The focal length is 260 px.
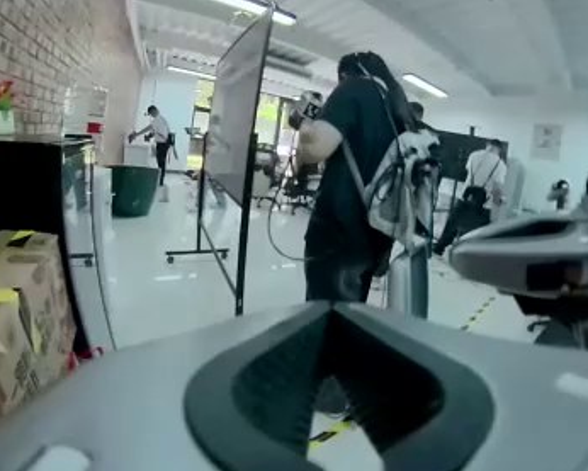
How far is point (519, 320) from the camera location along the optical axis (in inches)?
64.54

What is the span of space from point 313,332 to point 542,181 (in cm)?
488.5

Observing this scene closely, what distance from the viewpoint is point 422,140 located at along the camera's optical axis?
30.62 inches

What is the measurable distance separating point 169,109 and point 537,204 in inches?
246.47

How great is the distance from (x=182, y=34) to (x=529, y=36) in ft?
16.982

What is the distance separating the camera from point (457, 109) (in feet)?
12.684

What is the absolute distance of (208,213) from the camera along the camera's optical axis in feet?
11.176

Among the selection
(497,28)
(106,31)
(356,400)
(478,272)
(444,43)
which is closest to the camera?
(356,400)

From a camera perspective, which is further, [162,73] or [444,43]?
[162,73]

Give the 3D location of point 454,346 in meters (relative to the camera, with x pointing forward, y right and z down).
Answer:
(0.066, 0.045, 0.034)

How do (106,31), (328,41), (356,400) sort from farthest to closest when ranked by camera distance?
(328,41) → (106,31) → (356,400)

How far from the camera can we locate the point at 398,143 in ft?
2.395

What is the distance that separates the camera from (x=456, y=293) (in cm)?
207.8

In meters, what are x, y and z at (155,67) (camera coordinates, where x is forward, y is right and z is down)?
(3.537, -2.447, -2.707)

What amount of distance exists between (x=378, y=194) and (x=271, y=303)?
4.215ft

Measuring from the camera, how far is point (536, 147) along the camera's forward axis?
2925mm

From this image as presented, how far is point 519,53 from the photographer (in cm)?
214.3

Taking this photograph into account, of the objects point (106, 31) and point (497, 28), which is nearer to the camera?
point (106, 31)

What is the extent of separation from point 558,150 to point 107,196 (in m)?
5.448

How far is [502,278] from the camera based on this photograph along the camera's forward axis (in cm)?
11.8

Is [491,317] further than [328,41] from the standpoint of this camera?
No

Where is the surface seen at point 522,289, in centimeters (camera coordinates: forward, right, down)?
(10.9, 12.0, 3.5)

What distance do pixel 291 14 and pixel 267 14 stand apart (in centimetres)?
192.4
